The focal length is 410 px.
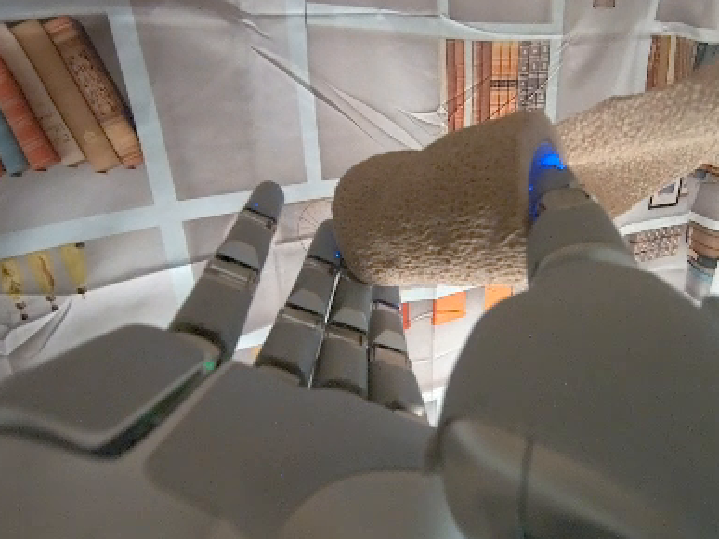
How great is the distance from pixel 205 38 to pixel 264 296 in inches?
8.91

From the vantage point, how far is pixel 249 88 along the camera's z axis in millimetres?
405

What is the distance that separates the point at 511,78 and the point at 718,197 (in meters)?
0.59

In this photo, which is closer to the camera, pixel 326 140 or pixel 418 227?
pixel 418 227

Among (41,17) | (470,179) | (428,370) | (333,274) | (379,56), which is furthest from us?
(428,370)

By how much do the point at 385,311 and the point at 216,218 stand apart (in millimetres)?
296

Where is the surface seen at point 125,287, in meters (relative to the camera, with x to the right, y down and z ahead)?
(-0.207, 0.016, 0.380)

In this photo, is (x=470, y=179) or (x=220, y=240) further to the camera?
(x=220, y=240)

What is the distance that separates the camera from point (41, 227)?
349 mm

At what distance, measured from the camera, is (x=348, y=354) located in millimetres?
128

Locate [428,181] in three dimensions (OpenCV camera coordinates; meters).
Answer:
(0.021, -0.024, 0.125)

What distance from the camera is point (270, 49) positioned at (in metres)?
0.41

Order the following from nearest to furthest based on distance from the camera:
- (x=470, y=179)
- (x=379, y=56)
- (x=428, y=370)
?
(x=470, y=179), (x=379, y=56), (x=428, y=370)

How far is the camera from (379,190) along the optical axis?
0.14 meters

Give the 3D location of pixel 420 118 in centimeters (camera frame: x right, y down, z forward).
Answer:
(7.3, -16.1, 48.7)

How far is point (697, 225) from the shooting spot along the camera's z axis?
82.2 centimetres

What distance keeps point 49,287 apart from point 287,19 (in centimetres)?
30.5

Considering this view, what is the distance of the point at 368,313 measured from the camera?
146mm

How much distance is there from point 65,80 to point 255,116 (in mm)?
146

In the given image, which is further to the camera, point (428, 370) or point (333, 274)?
point (428, 370)

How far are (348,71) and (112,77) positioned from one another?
215mm

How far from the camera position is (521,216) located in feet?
0.36

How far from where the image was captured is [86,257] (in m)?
0.36
